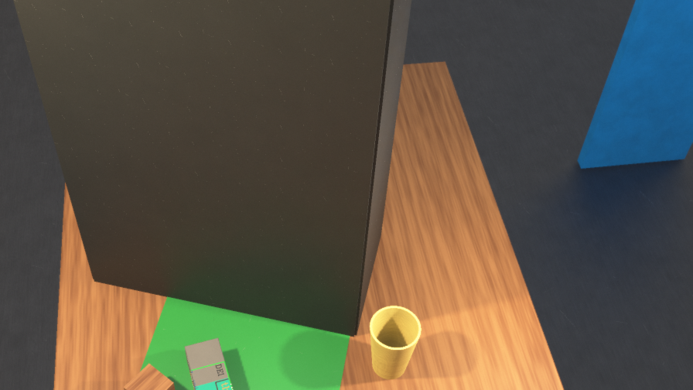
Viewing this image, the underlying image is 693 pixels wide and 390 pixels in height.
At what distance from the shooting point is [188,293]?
4.163 ft

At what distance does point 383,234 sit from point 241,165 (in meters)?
0.407

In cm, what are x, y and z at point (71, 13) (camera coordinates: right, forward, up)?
(-28.6, 91.4, 18.9)

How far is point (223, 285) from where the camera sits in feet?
4.049

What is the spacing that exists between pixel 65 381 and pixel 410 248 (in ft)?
1.772

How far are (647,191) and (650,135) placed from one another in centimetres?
16.3

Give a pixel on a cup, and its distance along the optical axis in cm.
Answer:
(393,334), 122.0 cm

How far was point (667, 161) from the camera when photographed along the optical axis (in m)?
2.655

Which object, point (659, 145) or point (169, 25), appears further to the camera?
point (659, 145)

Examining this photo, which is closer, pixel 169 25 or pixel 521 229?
pixel 169 25

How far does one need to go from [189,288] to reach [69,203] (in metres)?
0.283

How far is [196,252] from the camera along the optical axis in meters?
1.188

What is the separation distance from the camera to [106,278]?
1.285 m

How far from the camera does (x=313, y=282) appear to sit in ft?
3.871

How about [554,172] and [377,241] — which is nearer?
[377,241]

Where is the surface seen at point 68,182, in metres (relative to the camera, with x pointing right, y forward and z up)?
(-0.358, 1.132, 0.016)

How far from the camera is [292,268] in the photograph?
1.168m

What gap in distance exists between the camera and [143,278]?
1.265m
